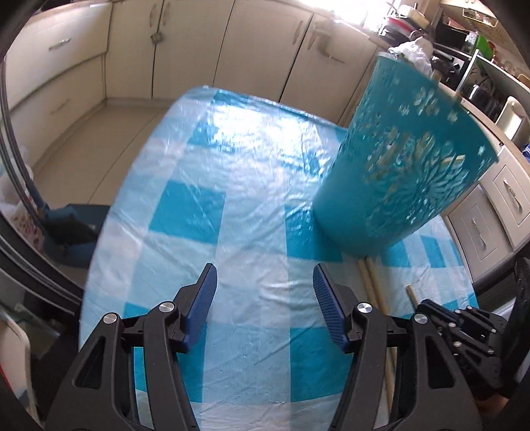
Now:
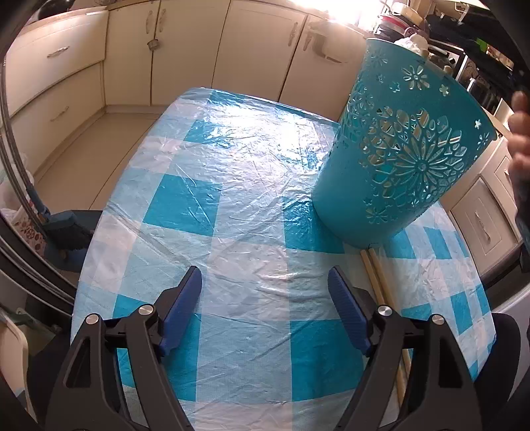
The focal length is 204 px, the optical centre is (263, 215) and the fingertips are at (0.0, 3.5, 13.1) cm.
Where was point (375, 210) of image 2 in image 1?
[374, 224]
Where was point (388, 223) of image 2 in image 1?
[386, 236]
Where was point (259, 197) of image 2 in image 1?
[262, 204]
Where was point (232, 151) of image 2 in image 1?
[235, 156]
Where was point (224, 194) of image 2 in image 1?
[228, 201]
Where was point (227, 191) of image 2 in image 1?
[231, 199]
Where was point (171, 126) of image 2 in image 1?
[175, 128]
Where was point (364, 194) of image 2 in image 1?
[365, 208]
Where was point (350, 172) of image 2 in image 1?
[352, 186]
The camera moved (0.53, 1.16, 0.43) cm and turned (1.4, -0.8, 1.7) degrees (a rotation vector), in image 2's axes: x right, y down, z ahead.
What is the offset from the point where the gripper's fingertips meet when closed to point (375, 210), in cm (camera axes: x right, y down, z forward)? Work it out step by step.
Match in image 1: (374, 224)
Lens distortion: noticeable, but triangulation still works here
With the camera's turn undone = (374, 224) rotated by (-1.4, 0.8, -1.7) degrees = (378, 226)
Shift in y = 226 - 210 = 16 px
Pixels from centre = 226 - 215 = 11 px
Depth = (focal length * move down - pixels from centre * move ahead) / shift = (204 * 1.16 - 11 * 0.43) / 16 = (236.64 - 4.73) / 16 = 231.91 / 16 = 14.5 cm
Right of the camera: about 8.9 cm
Down from the camera: about -0.4 cm
Offset = (right, down, depth) - fingertips = (8.9, -0.4, 14.5) - (0.0, 3.5, 13.1) = (8.9, -3.9, 1.4) cm
Between the fingers? no
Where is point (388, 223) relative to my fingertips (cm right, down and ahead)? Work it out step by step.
Match in image 1: (386, 236)
Lens distortion: noticeable, but triangulation still works here
With the camera's turn undone = (386, 236) rotated by (-1.4, 0.8, -1.7) degrees = (391, 238)
Shift in y = 238 - 223 = 15 px
Pixels from centre = 238 - 215 = 23 px
Depth = (focal length * move down - pixels from centre * move ahead) / shift = (204 * 1.16 - 23 * 0.43) / 15 = (236.64 - 9.89) / 15 = 226.75 / 15 = 15.1 cm
Right of the camera: about 10.7 cm
Down from the camera: about 0.7 cm
Offset = (right, down, depth) - fingertips = (10.7, 0.7, 15.1) - (0.0, 3.5, 13.1) = (10.7, -2.8, 2.0) cm
Between the fingers? no
